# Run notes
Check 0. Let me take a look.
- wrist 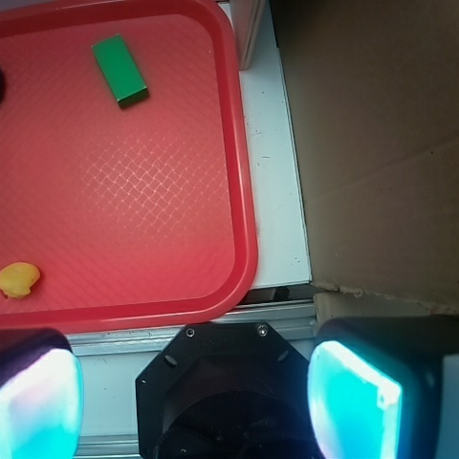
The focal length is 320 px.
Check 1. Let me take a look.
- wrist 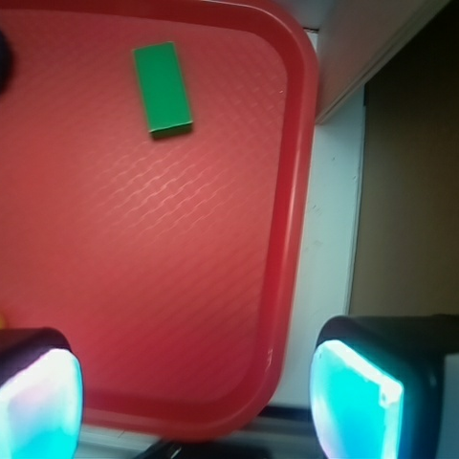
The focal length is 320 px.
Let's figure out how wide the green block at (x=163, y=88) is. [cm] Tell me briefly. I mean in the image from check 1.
I'd say 3.2 centimeters.

